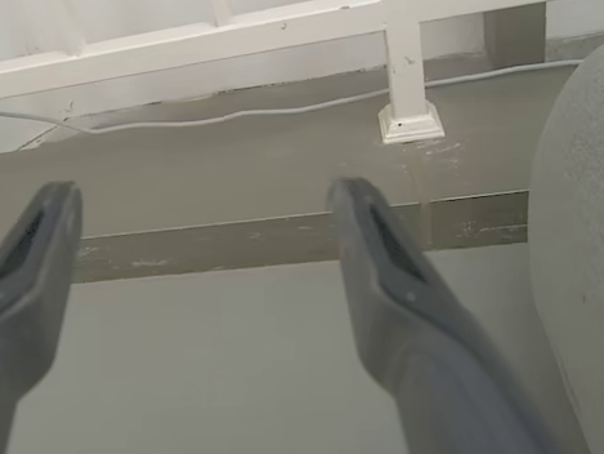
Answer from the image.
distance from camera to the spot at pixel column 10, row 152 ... 97.3 cm.
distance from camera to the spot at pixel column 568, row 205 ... 43.2 cm.
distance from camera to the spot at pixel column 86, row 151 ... 93.2 cm.
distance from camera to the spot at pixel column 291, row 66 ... 99.9 cm.
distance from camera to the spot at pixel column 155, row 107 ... 101.2 cm.
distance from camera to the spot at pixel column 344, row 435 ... 60.7 cm.
